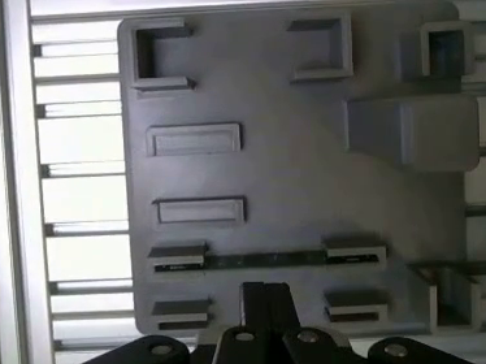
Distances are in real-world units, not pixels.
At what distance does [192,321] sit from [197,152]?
0.105 m

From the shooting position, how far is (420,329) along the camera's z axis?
34.8cm

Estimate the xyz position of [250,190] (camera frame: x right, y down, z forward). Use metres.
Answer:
(0.004, 0.005, 0.329)

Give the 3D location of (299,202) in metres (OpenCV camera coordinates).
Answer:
(0.036, 0.012, 0.331)

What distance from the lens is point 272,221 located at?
332mm

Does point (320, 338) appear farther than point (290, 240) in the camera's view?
No

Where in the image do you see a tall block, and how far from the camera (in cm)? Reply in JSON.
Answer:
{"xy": [410, 128], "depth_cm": 19.1}

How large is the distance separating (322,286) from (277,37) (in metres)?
0.162

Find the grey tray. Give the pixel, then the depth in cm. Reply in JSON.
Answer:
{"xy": [281, 169], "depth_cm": 32.8}

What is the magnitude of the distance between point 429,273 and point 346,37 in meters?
0.160

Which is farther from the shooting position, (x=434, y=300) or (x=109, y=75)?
(x=109, y=75)

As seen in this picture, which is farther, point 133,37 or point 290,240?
point 290,240

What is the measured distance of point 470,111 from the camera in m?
0.188

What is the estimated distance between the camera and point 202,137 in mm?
318

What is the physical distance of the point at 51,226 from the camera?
344 millimetres

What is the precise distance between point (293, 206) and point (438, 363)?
231mm

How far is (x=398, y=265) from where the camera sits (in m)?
0.338

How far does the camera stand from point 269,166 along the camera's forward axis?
327mm

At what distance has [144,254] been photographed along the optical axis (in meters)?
0.336
